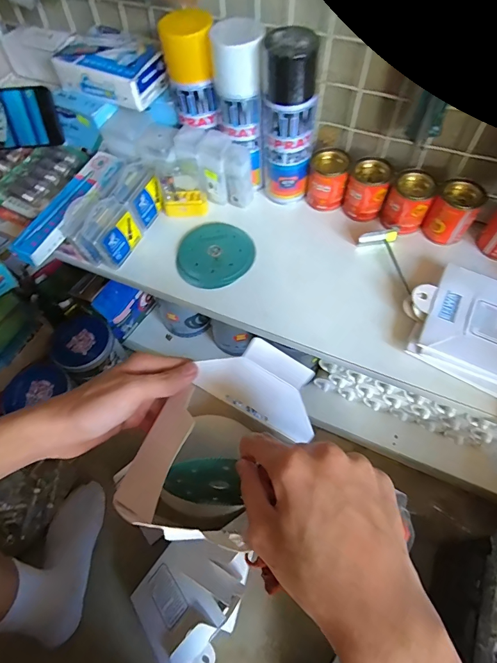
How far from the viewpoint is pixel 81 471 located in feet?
2.30

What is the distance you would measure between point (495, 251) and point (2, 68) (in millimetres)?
787

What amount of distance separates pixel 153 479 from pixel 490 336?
1.288ft

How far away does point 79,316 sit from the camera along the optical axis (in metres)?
0.76

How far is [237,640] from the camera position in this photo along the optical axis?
58.8cm

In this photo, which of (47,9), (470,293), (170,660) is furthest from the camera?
(47,9)

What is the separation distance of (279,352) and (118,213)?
332 millimetres

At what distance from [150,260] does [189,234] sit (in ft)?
0.22

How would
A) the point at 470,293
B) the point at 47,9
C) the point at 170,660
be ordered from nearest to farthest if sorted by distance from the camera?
1. the point at 470,293
2. the point at 170,660
3. the point at 47,9

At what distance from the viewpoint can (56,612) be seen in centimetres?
53.5

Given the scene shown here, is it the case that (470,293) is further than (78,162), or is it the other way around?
(78,162)

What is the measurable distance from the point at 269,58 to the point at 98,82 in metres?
0.25

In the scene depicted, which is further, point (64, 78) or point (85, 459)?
point (85, 459)

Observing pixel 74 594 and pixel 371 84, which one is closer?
pixel 371 84

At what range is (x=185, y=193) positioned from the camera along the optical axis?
21.80 inches

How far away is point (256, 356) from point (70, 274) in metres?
0.69

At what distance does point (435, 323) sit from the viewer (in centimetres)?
43.2

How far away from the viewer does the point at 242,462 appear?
281 millimetres

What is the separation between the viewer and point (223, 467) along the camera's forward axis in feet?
0.97

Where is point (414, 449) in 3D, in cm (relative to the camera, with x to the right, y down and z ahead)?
(30.2, 21.4, 67.3)

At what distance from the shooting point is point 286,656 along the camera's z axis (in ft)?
1.86

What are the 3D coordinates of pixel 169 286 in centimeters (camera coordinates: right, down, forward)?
(-11.0, -6.2, 51.4)

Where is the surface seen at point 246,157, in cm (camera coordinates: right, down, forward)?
(-0.2, -23.5, 49.9)
